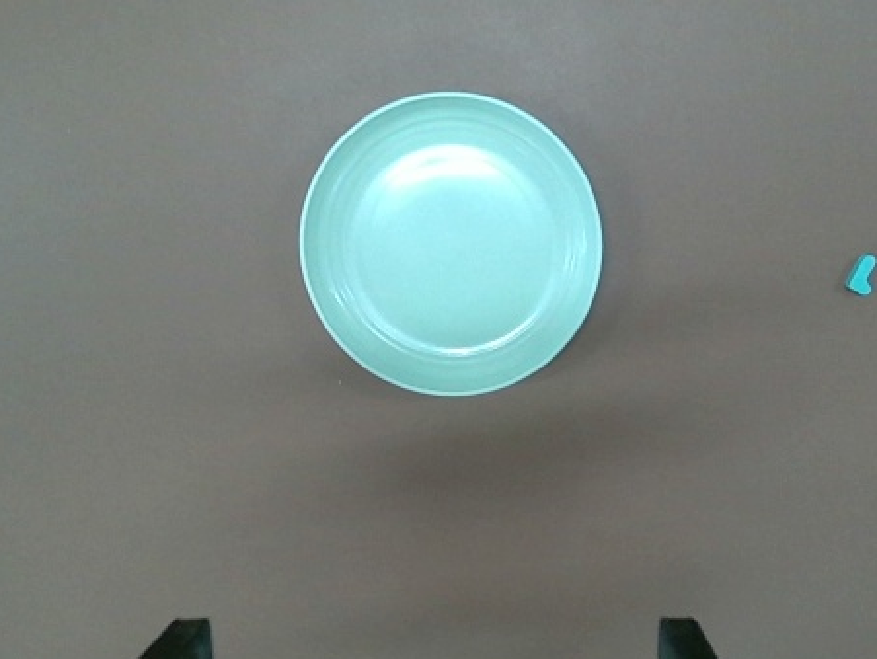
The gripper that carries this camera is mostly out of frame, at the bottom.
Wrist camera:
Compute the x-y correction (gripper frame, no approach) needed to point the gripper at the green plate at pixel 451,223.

left by 1.3cm / up by 11.6cm

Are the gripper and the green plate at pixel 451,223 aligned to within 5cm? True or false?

false

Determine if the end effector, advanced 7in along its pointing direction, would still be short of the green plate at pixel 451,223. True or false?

true

